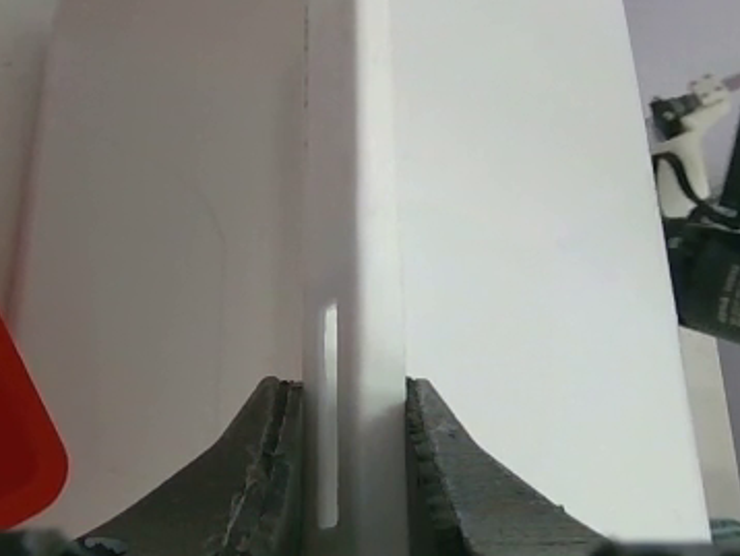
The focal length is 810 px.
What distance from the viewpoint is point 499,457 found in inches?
7.20

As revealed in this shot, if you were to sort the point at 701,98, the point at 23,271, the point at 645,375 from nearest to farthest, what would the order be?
the point at 645,375 < the point at 23,271 < the point at 701,98

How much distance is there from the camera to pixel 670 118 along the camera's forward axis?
1.617 feet

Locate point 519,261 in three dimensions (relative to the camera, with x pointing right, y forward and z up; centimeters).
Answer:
(3.8, 20.7, 0.4)

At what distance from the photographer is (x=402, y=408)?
133mm

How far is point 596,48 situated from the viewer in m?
0.257

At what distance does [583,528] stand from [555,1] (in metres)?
0.208

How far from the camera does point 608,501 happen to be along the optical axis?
0.647ft

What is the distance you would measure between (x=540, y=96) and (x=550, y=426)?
0.097 metres

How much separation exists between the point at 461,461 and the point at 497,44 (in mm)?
160

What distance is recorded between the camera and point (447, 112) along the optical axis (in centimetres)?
21.1

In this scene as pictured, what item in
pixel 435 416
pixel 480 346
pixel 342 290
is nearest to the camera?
pixel 435 416

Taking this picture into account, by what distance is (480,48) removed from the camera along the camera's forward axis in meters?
0.227

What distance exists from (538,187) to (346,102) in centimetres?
8.1

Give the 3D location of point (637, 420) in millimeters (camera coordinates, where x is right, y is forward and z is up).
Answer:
(70, 212, -37)

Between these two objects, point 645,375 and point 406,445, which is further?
point 645,375

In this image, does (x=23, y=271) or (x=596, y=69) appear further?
(x=23, y=271)

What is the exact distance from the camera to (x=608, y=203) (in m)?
0.236

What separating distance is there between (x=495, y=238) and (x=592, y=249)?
0.036m

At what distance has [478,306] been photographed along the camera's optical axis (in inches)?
7.63

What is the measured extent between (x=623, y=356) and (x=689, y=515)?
4.5cm

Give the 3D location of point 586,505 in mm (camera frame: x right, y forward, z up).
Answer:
(52, 193, -54)

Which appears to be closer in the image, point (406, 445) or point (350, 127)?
point (406, 445)
